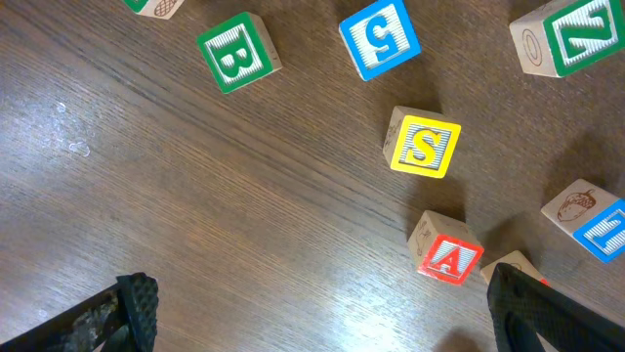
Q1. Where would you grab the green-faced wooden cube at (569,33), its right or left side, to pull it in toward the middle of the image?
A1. Left

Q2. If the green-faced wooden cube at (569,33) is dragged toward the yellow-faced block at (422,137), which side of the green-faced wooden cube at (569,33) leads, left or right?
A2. Left

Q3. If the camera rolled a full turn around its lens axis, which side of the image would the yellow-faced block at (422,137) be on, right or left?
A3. Right

